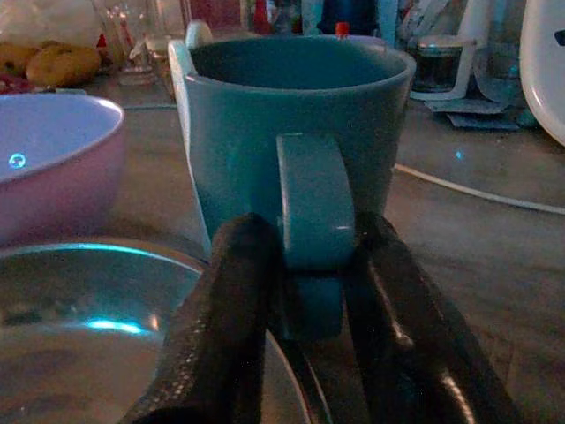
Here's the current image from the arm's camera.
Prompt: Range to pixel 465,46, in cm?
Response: Roughly 38.4 cm.

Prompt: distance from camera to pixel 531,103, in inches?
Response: Roughly 10.0 in.

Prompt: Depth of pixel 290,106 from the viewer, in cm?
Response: Roughly 8.6 cm.

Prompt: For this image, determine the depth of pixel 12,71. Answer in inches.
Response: Roughly 21.5 in.

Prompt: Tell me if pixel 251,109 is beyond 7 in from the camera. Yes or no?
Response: No.

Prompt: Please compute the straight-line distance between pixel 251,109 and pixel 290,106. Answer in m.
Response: Roughly 0.010 m.

